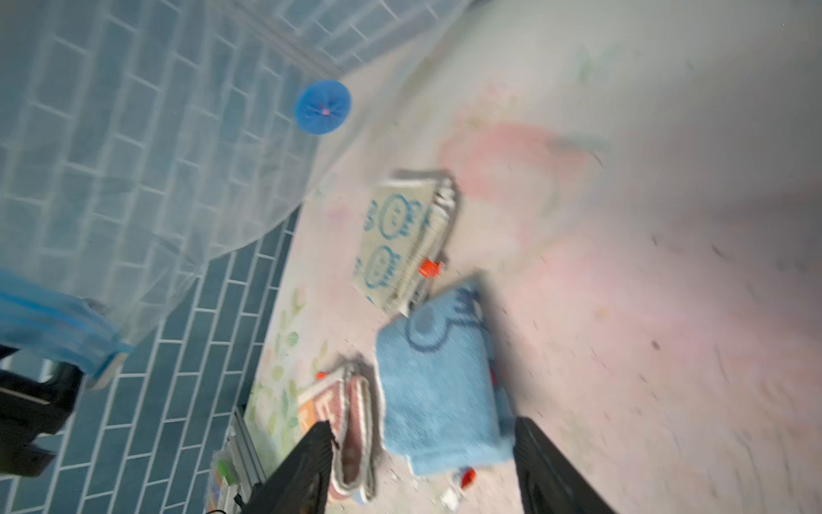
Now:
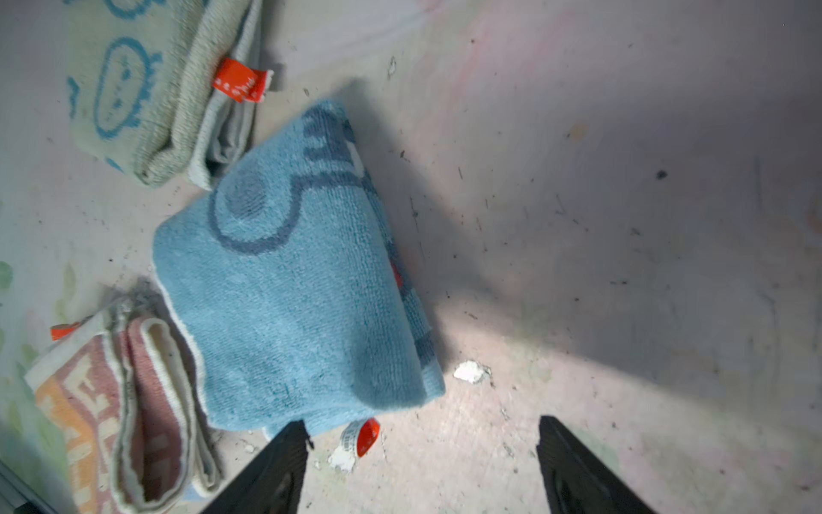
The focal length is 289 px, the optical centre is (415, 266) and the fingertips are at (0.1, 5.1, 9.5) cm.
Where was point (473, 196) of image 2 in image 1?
[542, 339]
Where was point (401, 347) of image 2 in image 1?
[490, 417]
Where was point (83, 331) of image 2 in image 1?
[331, 376]
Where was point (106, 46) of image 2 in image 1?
[376, 247]
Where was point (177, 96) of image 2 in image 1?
[403, 276]
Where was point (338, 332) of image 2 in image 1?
[459, 402]
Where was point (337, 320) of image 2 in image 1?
[459, 395]
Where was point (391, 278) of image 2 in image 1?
[489, 378]
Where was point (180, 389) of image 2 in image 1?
[367, 422]
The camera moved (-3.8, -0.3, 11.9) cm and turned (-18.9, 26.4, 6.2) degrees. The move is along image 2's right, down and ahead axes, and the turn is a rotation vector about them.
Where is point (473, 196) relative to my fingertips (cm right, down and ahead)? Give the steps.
Same point in image 1: (542, 339)
Lens distortion: small
With the camera's turn undone = (542, 339) rotated by (18.9, -26.4, -6.2) degrees = (401, 233)
Disparity in x = 401 - 473 = -72 px
Pixels from centre = 401 - 415 = -14 px
Depth = (focal length * move right - pixels from centre * move ahead) / disparity = (289 * (-3.8) - (-14) * 11.9) / (-72) = (-1098.2 - (-166.6)) / (-72) = -931.6 / (-72) = 12.9 cm
Right of the camera: about 2.6 cm
Down from the camera: about -2.9 cm
Offset = (right, down, depth) - fingertips = (2.6, -2.9, 12.9) - (0.1, 5.1, 9.5) = (2.5, -8.0, 3.4) cm
Is that point where the fingertips would close? no
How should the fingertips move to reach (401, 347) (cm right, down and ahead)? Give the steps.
Same point in image 1: (490, 417)
Lens distortion: small, but non-square pixels can throw off triangulation
Depth by eye: about 11.4 cm
Right of the camera: about -0.5 cm
Down from the camera: about 3.0 cm
Offset = (right, down, depth) - fingertips = (-0.5, 3.0, 11.4) - (0.1, 5.1, 9.5) = (-0.6, -2.1, 1.9) cm
Is that point where the fingertips would close? no
